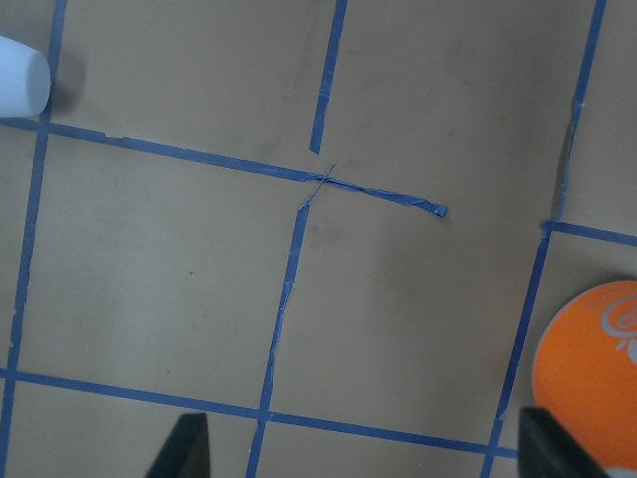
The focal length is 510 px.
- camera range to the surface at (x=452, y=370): 51.0 centimetres
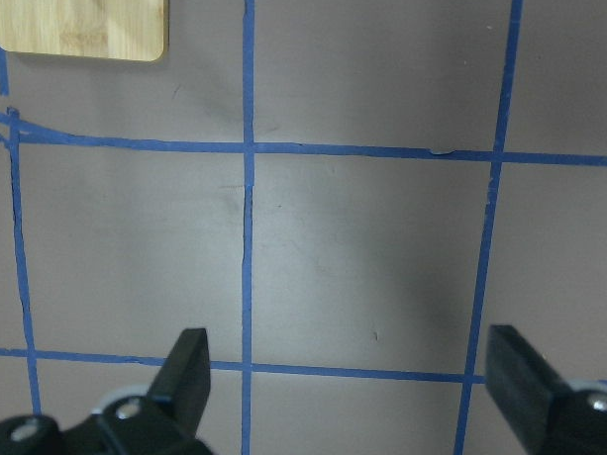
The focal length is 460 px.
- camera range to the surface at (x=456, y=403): 49.9 centimetres
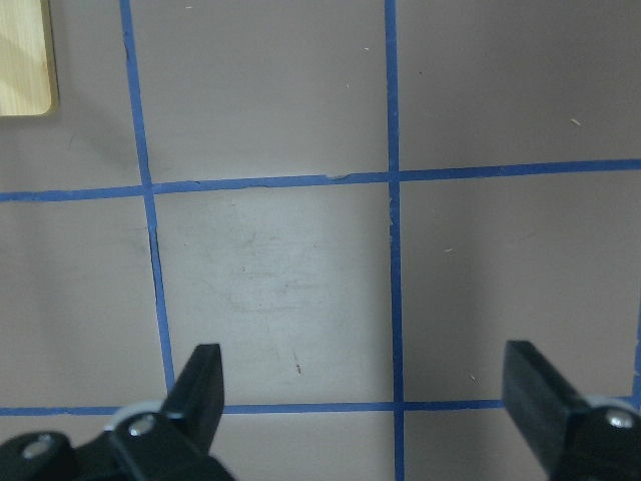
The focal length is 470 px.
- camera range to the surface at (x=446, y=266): 45.4 centimetres
